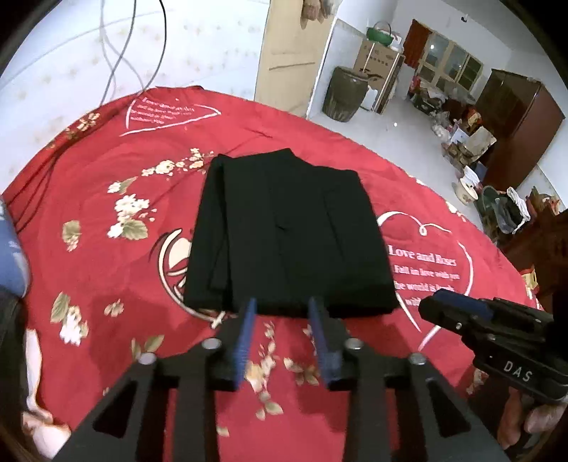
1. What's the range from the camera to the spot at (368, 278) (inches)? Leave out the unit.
8.5
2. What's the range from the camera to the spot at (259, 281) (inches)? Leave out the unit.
7.6
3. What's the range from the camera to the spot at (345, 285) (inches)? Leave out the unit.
8.2
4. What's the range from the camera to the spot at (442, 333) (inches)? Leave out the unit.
8.8
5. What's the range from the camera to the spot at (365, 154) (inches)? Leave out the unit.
16.6
